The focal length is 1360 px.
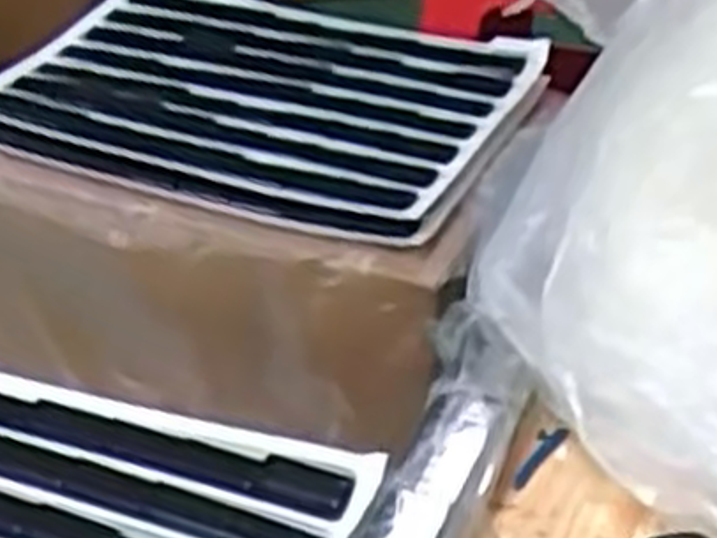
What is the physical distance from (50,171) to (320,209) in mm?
289

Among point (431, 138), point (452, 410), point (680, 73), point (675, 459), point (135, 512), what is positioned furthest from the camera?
point (431, 138)

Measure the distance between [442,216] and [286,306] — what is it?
16.2 centimetres

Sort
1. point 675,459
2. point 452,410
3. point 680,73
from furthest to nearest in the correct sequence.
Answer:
point 680,73 → point 452,410 → point 675,459

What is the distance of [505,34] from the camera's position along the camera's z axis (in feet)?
4.73

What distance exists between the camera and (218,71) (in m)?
1.45

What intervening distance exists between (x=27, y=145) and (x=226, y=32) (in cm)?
29.7

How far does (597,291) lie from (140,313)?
0.83 meters

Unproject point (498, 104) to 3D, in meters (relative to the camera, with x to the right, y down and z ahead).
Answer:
(0.136, -0.161, 1.349)

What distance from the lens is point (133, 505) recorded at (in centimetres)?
86.6

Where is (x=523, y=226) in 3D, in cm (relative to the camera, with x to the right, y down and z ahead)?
(6.9, -1.8, 58.4)

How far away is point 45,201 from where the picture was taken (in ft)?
4.31

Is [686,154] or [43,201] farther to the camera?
[43,201]

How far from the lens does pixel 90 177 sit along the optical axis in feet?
4.31

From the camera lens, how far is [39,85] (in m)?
1.43

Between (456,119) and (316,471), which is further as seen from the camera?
(456,119)

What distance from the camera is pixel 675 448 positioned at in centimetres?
48.4

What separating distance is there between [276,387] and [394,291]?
193 mm

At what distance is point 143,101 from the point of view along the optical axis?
1382mm

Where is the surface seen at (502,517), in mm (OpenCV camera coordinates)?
(58, 100, 554)

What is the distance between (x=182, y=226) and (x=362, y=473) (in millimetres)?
450

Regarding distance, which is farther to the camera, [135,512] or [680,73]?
[135,512]

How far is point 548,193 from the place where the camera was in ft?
1.93
